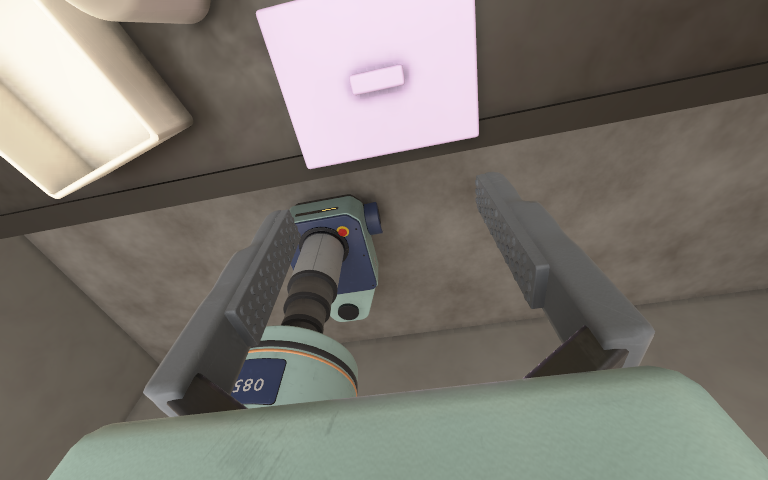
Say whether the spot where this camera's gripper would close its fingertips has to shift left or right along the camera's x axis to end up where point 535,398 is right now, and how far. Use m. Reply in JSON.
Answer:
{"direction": "right", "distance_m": 0.019}

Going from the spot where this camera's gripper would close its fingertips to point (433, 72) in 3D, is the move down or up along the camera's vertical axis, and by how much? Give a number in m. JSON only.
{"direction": "up", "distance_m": 0.203}

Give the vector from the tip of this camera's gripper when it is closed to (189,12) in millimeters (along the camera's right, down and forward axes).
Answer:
(-214, -237, 201)

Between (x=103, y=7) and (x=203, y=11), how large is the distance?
13.7 cm

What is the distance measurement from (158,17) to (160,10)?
0.035 ft

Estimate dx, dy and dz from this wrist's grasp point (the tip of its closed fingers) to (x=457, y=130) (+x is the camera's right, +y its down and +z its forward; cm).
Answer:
(10.5, -14.1, 29.6)

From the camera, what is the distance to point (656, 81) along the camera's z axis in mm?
415

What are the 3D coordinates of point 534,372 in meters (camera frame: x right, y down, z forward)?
(0.028, 0.025, 0.057)

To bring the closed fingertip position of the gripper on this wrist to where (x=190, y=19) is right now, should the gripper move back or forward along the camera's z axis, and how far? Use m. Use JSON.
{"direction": "forward", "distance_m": 0.216}

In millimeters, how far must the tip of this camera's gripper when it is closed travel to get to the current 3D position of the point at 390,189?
1207

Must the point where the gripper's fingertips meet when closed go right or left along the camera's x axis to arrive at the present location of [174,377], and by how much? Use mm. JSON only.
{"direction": "left", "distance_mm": 47}

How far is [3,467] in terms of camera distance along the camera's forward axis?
4.151ft

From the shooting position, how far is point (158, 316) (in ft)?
5.84

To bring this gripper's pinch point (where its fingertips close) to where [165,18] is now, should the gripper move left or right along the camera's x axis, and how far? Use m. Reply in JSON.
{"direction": "left", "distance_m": 0.224}

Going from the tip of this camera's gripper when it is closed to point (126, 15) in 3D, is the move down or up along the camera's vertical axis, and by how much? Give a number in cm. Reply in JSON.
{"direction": "up", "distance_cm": 18.1}

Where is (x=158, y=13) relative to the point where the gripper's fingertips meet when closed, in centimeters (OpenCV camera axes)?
(-21.8, -20.5, 15.9)

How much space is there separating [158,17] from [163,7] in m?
0.01

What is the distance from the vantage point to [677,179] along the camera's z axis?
130.0 centimetres

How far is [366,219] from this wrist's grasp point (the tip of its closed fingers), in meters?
1.12

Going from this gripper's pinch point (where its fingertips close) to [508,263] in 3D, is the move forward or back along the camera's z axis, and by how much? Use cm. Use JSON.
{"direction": "back", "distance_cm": 3.5}
